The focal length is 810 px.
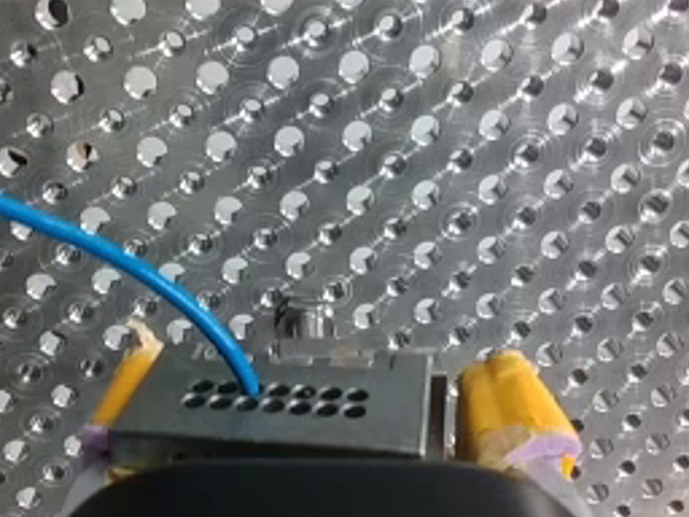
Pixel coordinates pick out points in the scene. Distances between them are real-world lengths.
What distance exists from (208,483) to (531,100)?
0.184m

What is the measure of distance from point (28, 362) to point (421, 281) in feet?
0.424

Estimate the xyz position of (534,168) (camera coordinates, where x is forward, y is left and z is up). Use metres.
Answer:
(0.247, -0.057, 0.027)

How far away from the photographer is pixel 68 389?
0.873 feet

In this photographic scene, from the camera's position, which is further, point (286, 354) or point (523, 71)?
point (286, 354)

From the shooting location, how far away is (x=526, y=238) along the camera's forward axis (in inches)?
10.11

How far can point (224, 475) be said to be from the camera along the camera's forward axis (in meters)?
0.083

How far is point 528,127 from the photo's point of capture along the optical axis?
24.2cm

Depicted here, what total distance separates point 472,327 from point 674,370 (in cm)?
7.3

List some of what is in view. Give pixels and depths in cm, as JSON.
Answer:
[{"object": "connector", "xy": [281, 405], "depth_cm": 11.0}, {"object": "table", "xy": [579, 111], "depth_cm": 24.1}]

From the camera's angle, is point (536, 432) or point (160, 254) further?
point (160, 254)

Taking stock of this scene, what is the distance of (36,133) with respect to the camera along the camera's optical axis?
22.9cm

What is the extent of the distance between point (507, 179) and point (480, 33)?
4.5 cm

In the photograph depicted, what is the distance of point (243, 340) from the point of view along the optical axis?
0.864 ft

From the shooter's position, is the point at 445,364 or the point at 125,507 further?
the point at 445,364

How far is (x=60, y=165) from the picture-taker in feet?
0.767

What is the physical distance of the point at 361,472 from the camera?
0.083 meters

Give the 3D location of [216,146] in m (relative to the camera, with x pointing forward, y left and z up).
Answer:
(0.236, 0.037, 0.033)
